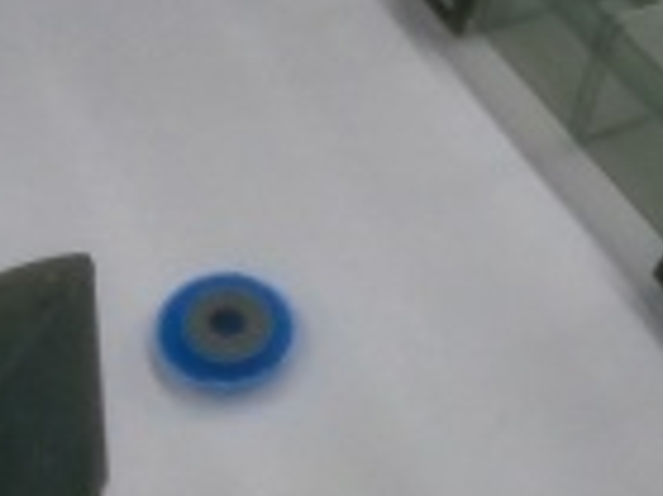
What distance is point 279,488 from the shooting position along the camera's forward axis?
7.97 inches

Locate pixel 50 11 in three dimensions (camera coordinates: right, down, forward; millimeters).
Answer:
(-77, -65, 285)

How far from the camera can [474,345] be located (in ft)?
0.746

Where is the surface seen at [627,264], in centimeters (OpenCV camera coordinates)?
(7.1, 0.4, 24.6)

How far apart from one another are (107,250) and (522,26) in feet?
0.397

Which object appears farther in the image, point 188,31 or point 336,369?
point 188,31

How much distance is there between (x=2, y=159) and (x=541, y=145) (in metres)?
0.135

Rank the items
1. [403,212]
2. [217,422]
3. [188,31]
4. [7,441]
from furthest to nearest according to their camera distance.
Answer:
1. [188,31]
2. [403,212]
3. [217,422]
4. [7,441]

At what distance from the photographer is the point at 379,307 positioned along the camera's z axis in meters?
0.232

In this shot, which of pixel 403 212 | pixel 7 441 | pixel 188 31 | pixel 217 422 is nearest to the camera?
pixel 7 441

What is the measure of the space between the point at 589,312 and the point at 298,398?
0.233ft

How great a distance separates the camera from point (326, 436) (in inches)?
8.30

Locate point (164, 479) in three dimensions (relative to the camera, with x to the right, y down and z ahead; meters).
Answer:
(-0.032, 0.045, 0.202)

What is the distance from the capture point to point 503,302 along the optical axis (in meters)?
0.235

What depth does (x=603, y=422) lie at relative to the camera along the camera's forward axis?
218 millimetres

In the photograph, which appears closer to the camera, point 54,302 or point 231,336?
point 54,302

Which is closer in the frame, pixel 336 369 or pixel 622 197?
pixel 336 369

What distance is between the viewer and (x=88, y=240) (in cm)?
23.7

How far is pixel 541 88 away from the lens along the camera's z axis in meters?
0.273

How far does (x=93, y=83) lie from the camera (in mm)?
269

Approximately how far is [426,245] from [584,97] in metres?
0.056

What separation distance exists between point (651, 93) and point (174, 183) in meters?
0.113

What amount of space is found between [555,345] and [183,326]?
0.082 metres
